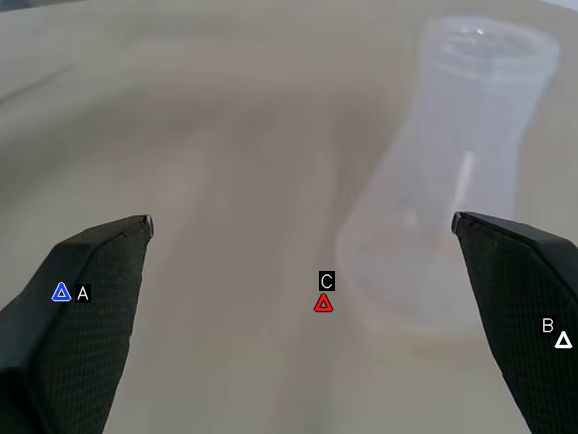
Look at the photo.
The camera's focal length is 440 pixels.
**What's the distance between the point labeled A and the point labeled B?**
7.4 centimetres

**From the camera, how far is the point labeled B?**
6.5 centimetres

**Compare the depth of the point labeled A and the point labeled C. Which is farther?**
the point labeled C

